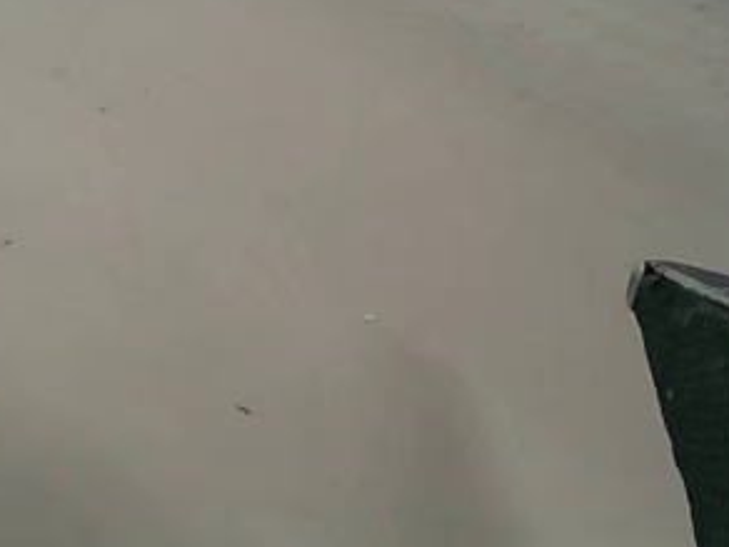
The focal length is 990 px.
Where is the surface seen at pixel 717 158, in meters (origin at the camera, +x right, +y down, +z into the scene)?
(0.062, -0.021, 0.187)

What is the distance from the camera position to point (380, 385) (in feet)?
0.436

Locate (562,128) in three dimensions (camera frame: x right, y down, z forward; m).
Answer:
(0.034, -0.025, 0.179)

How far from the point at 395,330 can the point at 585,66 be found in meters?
0.081

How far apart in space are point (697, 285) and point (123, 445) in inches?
2.54

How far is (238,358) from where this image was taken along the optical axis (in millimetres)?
128

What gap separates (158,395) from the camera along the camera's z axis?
12.1 cm

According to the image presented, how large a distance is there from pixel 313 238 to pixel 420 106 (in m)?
0.039

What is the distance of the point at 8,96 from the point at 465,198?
73mm

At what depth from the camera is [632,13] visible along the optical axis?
0.691 ft

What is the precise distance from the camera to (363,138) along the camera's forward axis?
0.162 metres

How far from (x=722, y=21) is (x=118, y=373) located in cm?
15.8

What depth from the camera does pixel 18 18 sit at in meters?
0.154

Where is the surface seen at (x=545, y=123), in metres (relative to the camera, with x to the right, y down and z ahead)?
(0.031, -0.026, 0.178)

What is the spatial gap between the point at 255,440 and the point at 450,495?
0.025 m

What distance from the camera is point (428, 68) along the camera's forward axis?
0.179 meters

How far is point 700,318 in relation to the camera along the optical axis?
9.2cm

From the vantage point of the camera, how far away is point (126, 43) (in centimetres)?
15.9
